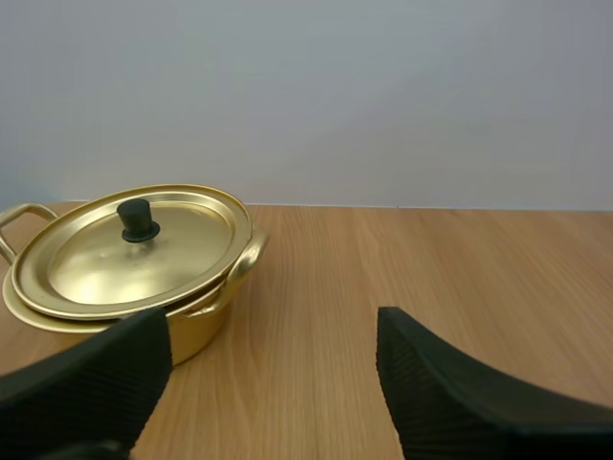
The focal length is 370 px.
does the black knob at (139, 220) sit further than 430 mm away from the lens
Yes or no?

no

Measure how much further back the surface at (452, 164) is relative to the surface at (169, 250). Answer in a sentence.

Behind the surface at (169, 250), at a greater camera distance, sits the surface at (452, 164), by 200 mm.

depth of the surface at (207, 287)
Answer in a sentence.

The image puts the surface at (207, 287) at a depth of 238 mm.

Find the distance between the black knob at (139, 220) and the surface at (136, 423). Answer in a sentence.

A straight line from the black knob at (139, 220) to the surface at (136, 423) would be 202 mm long.

